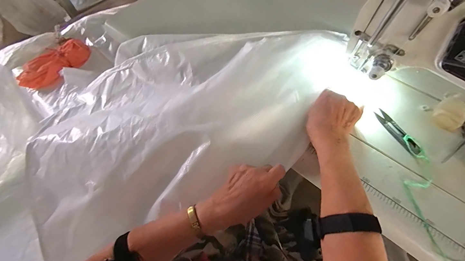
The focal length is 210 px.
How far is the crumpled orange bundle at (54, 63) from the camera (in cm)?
82.7
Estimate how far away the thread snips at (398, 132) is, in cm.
38.1
